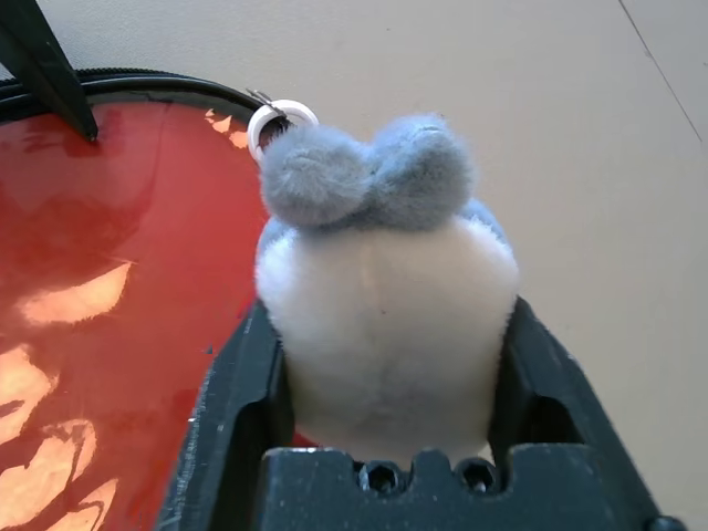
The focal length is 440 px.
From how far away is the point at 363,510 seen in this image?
0.063 metres

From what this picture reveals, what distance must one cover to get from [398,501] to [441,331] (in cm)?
4.2

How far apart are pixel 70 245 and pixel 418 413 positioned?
0.120 m

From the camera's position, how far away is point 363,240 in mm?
93

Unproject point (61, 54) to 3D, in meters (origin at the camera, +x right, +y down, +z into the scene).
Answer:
(-0.092, -0.068, 0.138)

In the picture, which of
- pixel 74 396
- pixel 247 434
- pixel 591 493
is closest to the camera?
pixel 591 493

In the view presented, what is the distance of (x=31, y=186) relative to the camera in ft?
0.460

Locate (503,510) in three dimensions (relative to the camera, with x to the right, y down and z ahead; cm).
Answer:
(2.2, 3.5, 6.2)

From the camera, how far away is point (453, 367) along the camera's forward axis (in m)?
0.103

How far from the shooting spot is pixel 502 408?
0.104 m

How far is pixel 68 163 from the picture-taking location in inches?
5.77

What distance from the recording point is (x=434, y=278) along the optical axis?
94mm

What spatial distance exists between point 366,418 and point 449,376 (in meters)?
0.023

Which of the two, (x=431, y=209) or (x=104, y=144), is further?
(x=104, y=144)

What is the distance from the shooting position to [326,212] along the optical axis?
3.53 inches

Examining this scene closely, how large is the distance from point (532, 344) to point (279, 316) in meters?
0.059

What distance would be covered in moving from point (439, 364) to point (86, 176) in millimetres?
131

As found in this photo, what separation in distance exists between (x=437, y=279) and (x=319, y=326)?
0.029 meters

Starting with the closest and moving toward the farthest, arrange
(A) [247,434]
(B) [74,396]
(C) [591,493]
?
(C) [591,493]
(A) [247,434]
(B) [74,396]

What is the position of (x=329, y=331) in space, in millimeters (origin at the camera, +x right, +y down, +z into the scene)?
(-4, 15, 99)

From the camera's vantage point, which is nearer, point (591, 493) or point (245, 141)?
point (591, 493)

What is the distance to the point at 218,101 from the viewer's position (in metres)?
0.172

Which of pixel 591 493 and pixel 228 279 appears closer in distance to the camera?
pixel 591 493
